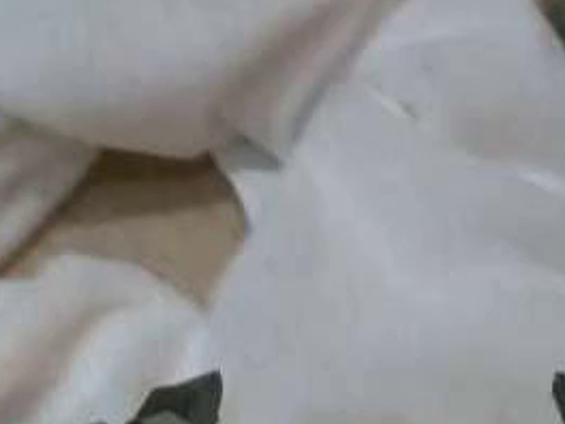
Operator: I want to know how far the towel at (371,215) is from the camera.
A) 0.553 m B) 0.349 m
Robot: B
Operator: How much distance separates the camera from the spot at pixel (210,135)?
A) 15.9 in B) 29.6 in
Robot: A
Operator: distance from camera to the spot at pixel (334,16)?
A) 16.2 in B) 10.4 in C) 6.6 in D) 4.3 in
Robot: A
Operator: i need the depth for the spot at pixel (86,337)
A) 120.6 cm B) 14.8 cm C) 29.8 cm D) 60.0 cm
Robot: C
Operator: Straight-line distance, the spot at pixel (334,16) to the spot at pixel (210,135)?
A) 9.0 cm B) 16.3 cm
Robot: A
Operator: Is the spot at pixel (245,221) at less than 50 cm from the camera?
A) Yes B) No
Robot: A
